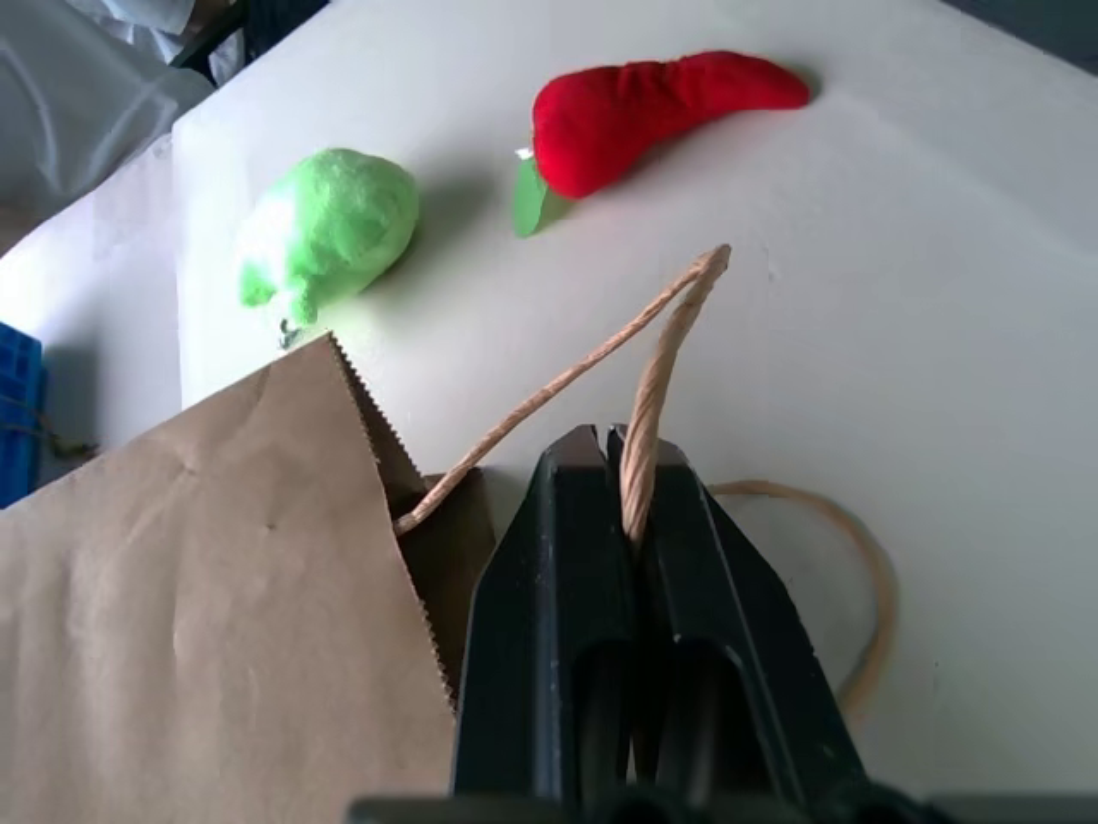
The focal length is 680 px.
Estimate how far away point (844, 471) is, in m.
0.19
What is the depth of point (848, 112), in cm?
24.3
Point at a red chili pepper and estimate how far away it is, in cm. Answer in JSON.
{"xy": [601, 115], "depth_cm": 25.0}
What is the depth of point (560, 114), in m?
0.25
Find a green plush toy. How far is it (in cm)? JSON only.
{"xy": [333, 224], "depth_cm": 27.3}
